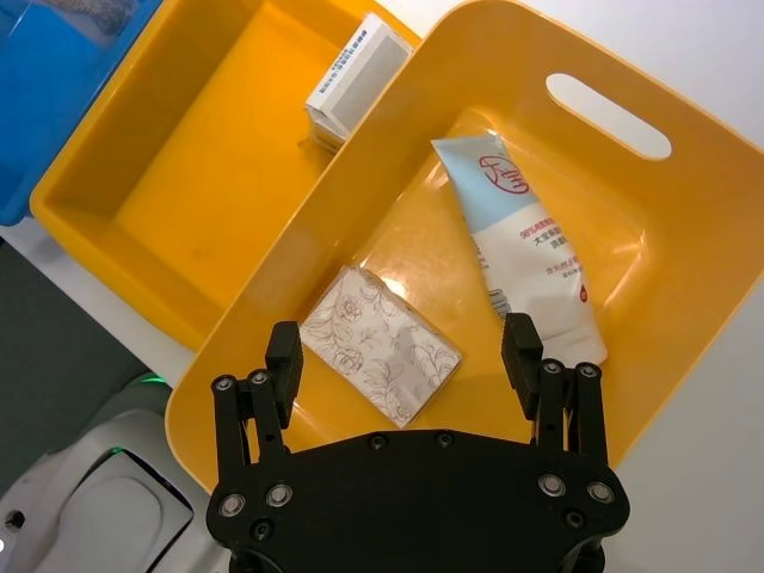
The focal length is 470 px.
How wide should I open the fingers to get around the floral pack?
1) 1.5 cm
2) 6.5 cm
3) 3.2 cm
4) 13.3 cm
2)
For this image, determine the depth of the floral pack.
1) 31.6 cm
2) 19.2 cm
1)
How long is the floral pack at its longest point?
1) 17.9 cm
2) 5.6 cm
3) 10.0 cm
3)
